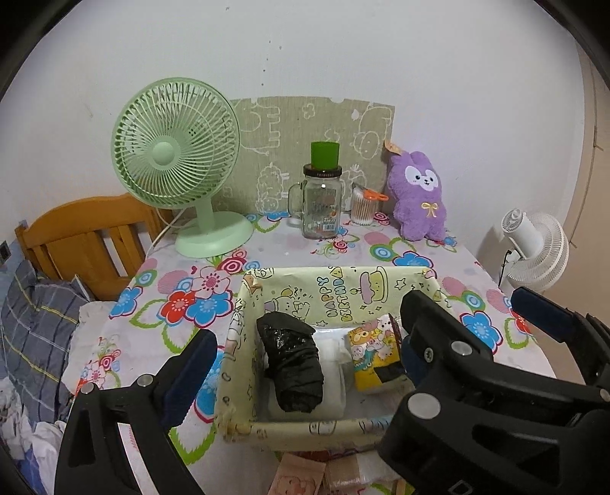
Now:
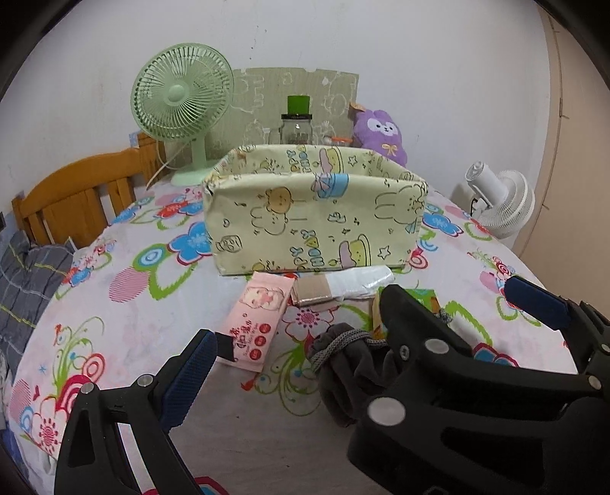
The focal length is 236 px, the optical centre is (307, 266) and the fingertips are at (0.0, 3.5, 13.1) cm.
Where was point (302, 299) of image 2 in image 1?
[333, 483]
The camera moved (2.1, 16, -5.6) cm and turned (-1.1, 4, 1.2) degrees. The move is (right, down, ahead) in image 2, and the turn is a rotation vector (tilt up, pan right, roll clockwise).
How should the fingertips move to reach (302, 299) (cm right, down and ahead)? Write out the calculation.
In image 1: (333, 483)
Lens distortion: too large to triangulate
Depth ≈ 19.4 cm
Right of the camera = (x − centre x) × depth / focal length = (302 − 307) × 19.4 / 236 = -0.4 cm
Down from the camera = (y − centre y) × depth / focal length = (299 − 266) × 19.4 / 236 = 2.7 cm
From the fingertips = (right, down, depth) − fingertips = (-0.4, 2.7, 19.4) − (0.0, 3.5, 13.1) = (-0.4, -0.8, 6.3) cm
Is that point where the fingertips would close? no
